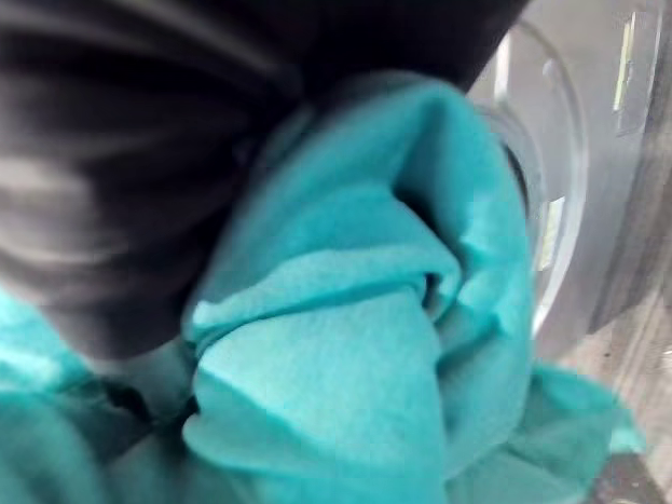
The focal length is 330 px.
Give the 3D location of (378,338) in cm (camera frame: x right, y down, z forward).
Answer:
(0.8, 1.7, 6.3)

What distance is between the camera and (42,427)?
6.3 centimetres

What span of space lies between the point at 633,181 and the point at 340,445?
69.4 centimetres

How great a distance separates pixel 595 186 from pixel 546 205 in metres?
0.122

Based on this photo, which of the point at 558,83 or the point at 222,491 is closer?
the point at 222,491

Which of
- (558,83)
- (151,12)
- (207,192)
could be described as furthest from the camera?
(558,83)

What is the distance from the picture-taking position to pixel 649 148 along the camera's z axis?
1.664ft

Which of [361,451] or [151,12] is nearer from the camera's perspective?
[151,12]

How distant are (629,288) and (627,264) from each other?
0.046m

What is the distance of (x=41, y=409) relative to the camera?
65mm

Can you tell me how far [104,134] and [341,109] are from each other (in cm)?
4.0

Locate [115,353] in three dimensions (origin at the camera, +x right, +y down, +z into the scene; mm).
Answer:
(-45, 21, 63)

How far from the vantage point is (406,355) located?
0.208 feet

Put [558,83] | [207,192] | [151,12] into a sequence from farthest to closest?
1. [558,83]
2. [207,192]
3. [151,12]

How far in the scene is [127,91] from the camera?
0.040 metres

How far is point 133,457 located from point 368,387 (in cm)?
5.2

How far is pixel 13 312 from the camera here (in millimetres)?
72

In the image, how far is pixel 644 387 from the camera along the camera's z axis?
616 millimetres

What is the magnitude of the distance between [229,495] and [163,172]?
0.063m

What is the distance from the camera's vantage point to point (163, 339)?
0.218ft

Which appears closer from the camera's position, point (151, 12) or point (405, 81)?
point (151, 12)

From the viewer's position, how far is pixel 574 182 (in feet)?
1.419

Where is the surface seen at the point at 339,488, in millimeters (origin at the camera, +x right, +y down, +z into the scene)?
(1, 46, 60)
